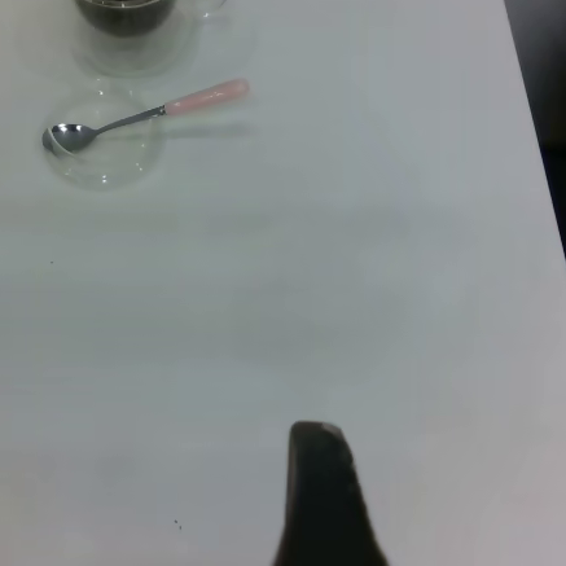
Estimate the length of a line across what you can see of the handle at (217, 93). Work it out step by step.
True size ≈ 6.5 cm
Edge pixels: (164, 109), (249, 85)
Size in the image = √((249 - 164)² + (109 - 85)²) = 88 px
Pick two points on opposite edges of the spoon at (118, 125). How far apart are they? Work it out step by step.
True size ≈ 15.1 cm
Edge pixels: (43, 144), (246, 93)
Size in the image = √((246 - 43)² + (144 - 93)²) = 209 px
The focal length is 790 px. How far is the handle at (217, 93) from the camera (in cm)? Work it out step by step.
Distance from the camera = focal length × true size / size in the image = 790 × 6.5 / 88 = 58.4 cm
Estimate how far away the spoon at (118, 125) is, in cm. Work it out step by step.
Distance from the camera = focal length × true size / size in the image = 790 × 15.1 / 209 = 57.1 cm
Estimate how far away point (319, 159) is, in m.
0.55
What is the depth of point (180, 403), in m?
0.47
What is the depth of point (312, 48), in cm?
59.4
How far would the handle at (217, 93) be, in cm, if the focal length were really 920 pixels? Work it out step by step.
Distance from the camera = focal length × true size / size in the image = 920 × 6.5 / 88 = 68.0 cm
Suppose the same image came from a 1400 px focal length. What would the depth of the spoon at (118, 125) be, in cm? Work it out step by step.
Distance from the camera = focal length × true size / size in the image = 1400 × 15.1 / 209 = 101.1 cm
